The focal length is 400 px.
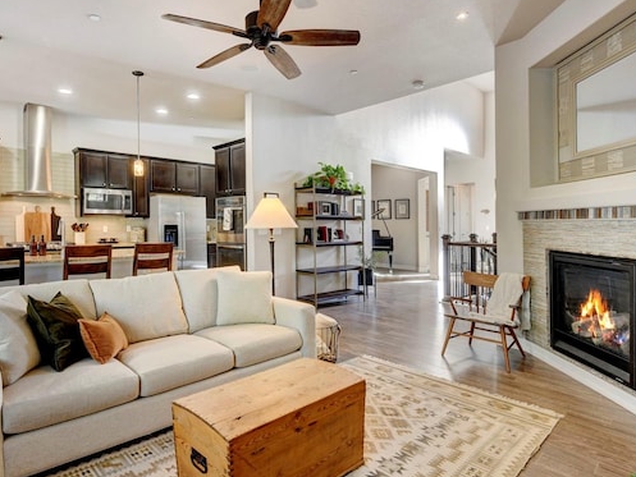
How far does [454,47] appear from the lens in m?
4.41

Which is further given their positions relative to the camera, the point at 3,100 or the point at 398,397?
the point at 3,100

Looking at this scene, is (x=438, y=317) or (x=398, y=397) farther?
(x=438, y=317)

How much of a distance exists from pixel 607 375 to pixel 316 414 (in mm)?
2481

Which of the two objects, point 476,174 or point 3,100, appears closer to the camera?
point 3,100

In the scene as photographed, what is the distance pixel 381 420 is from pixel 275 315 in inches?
46.2

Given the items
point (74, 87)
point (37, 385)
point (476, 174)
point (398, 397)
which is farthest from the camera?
point (476, 174)

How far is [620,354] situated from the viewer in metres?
3.05

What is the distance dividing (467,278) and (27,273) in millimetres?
4599

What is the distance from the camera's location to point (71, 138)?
20.7 ft

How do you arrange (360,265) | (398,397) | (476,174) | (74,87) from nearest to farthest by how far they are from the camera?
1. (398,397)
2. (74,87)
3. (360,265)
4. (476,174)

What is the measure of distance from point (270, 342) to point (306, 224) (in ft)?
12.0

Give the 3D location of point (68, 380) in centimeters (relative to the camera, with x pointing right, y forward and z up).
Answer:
(-132, 199, -75)

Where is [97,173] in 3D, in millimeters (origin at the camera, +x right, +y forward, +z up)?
(-3680, 6333, 1090)

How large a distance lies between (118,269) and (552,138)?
15.5 ft

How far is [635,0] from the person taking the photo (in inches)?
112

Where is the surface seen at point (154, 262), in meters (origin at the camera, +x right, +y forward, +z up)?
(-1.81, 4.23, -0.27)

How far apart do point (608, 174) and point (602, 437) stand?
6.28 feet

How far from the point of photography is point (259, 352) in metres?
2.80

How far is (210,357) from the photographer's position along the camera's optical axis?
8.25 feet

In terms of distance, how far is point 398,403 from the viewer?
2.80 meters

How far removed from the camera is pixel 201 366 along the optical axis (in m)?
2.45

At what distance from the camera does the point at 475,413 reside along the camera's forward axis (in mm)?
2688
